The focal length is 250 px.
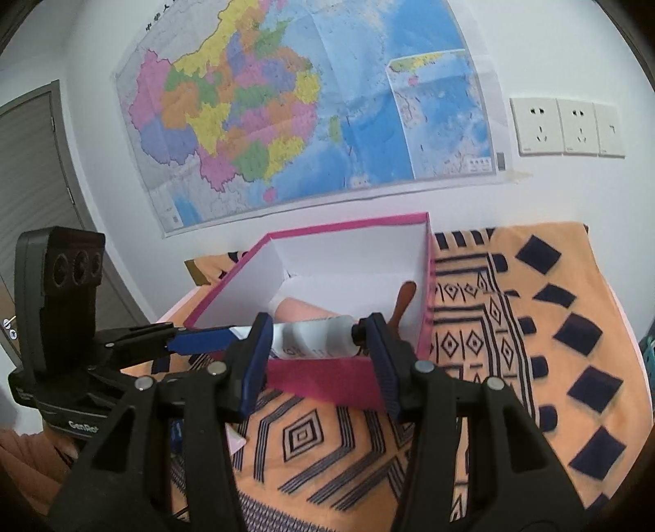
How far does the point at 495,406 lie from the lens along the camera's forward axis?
1.97 inches

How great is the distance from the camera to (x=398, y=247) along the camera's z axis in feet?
1.232

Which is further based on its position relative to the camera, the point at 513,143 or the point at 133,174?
the point at 133,174

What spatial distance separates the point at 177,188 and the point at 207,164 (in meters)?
0.164

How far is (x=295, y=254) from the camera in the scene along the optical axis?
46.9 cm

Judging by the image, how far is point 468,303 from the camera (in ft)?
0.995

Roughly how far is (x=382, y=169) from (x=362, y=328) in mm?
312

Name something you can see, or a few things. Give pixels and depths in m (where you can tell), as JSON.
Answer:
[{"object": "tube", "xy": [312, 337], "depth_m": 0.126}, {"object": "orange patterned cloth", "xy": [532, 368]}, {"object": "box", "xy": [323, 374], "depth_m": 0.208}, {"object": "map", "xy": [306, 106], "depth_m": 0.358}]

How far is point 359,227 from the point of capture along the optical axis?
385 millimetres

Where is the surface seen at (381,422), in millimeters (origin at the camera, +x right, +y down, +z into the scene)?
(65, 168, 211)

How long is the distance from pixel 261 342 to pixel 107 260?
1540 millimetres

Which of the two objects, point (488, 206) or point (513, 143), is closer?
point (513, 143)

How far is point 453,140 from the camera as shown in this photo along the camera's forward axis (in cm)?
29.6

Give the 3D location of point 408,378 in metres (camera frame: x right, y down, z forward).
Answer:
(0.029, 0.039, 0.070)

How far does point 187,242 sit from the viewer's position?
2.311ft

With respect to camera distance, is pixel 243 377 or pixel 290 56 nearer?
pixel 243 377

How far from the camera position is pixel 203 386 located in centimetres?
6.5

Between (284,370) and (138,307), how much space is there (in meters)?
1.488
